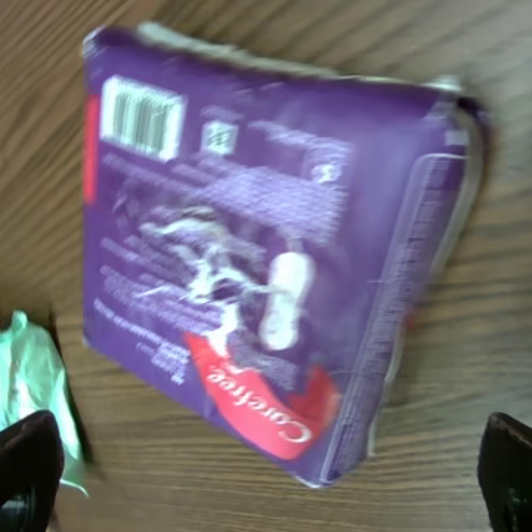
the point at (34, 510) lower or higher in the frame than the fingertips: lower
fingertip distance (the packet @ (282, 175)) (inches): 3
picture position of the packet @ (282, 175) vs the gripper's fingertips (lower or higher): higher
